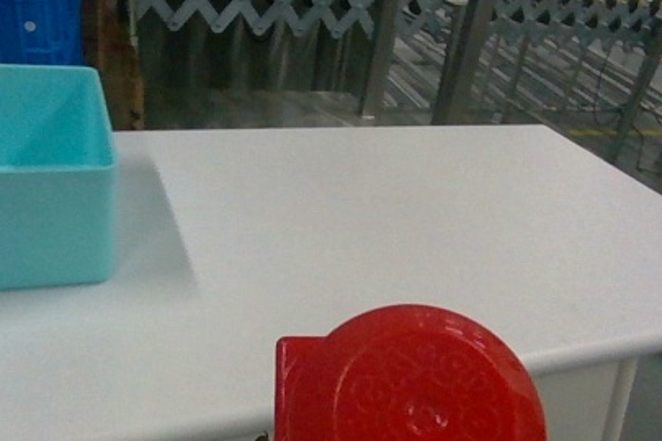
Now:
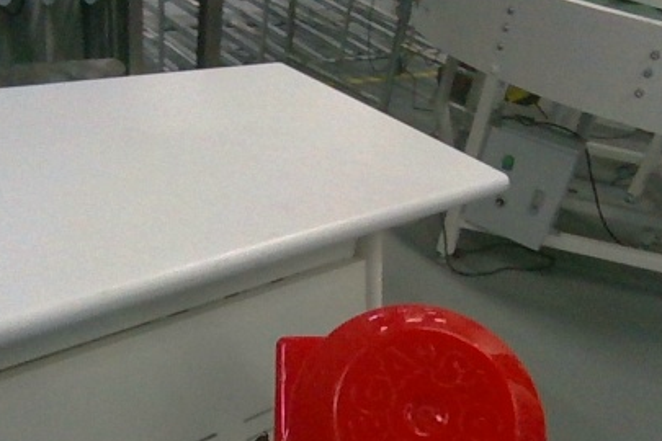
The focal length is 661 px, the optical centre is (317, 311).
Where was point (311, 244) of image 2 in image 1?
[598, 354]
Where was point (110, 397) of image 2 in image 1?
out of view
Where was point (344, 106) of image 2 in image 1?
[621, 186]
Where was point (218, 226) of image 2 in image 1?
[496, 317]
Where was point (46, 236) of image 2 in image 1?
[321, 304]
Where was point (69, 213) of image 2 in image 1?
[342, 279]
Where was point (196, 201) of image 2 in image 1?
[471, 283]
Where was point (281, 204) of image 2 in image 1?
[563, 300]
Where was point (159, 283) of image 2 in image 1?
hidden
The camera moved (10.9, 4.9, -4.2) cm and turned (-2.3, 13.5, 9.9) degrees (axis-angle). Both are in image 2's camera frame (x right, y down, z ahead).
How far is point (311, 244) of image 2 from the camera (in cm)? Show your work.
In image 1: (598, 354)
Lens distortion: small
Corrected for the turn = (598, 354) rotated by (2.3, -13.5, -9.9) degrees = (429, 293)
Parallax in x = 429 - 311 = 118 px
Pixels from centre = 429 - 317 = 112 px
Depth = (focal length * move right - pixels from centre * move ahead) / parallax = (661 * 10.9 - 112 * (-4.2)) / 118 = (7204.9 - (-470.4)) / 118 = 7675.3 / 118 = 65.0 cm
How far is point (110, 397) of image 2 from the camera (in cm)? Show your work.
In image 1: out of view, so can't triangulate
Depth ≈ 69.6 cm
